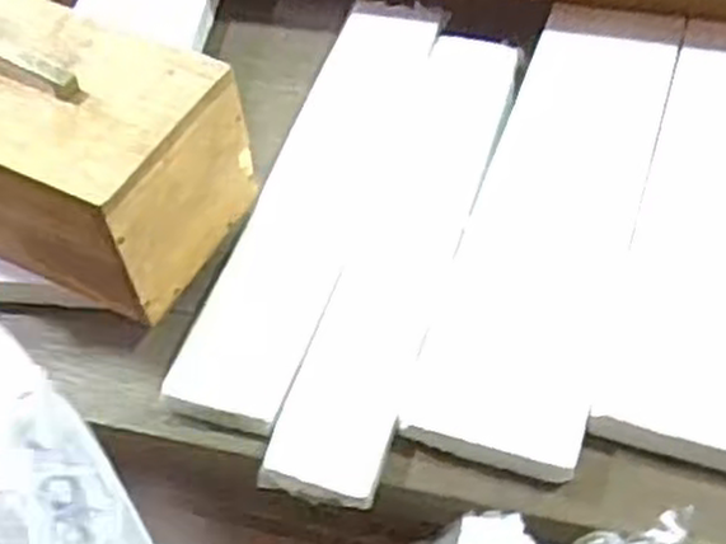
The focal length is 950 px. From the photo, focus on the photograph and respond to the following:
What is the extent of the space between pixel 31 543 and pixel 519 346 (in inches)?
20.78

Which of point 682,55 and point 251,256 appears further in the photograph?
point 682,55

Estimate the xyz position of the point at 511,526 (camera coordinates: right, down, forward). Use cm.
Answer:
(11.9, 20.4, 75.4)

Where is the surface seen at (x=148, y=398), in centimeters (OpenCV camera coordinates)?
(-19.2, 11.3, 85.9)

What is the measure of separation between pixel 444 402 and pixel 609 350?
0.155 meters

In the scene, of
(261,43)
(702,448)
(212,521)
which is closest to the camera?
(702,448)

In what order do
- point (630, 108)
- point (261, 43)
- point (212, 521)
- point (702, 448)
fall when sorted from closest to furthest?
point (702, 448)
point (212, 521)
point (630, 108)
point (261, 43)

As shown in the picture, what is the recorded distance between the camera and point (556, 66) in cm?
105.6

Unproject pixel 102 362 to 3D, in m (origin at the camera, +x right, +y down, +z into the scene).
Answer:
(-0.237, 0.083, 0.877)

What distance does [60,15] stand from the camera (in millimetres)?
853

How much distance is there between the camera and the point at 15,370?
441mm

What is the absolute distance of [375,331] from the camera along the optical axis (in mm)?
847

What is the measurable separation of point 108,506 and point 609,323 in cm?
53.7

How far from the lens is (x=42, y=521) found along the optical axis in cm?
39.7

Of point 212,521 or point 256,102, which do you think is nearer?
point 212,521

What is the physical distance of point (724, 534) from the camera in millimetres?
762

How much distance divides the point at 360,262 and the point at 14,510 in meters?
0.538

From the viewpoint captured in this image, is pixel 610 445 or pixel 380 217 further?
pixel 380 217

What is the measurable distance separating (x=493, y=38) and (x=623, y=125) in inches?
7.67

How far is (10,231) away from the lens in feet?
2.816

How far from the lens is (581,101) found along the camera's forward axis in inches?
40.52

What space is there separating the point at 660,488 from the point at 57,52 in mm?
630

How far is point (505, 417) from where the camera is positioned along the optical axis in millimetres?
793
